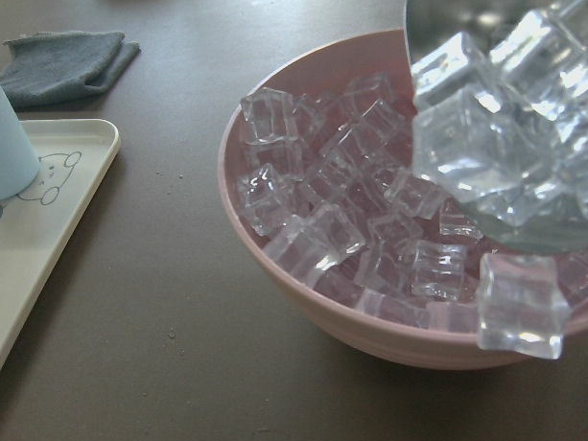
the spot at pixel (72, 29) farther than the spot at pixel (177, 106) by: 13.3 cm
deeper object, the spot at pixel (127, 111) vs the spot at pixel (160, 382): the spot at pixel (127, 111)
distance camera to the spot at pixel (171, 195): 33.5 cm
